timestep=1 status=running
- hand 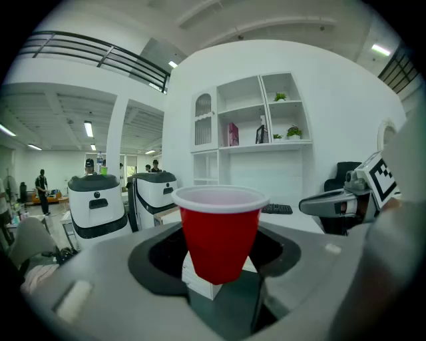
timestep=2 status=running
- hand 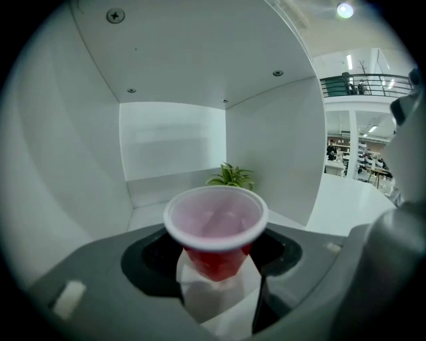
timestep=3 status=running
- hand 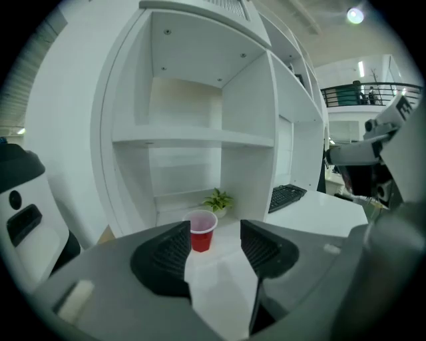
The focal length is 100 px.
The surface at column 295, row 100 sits 33.8 cm from the camera.
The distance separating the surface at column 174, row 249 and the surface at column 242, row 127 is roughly 28.7 cm.
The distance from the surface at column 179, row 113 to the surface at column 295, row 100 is 53.3 cm.
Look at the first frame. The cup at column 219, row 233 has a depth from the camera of 6.3 cm.
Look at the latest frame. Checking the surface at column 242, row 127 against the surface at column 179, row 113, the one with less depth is the surface at column 242, row 127.
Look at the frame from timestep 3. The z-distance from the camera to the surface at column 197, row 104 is 37.5 cm.
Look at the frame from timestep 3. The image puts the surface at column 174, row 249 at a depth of 6.3 cm.
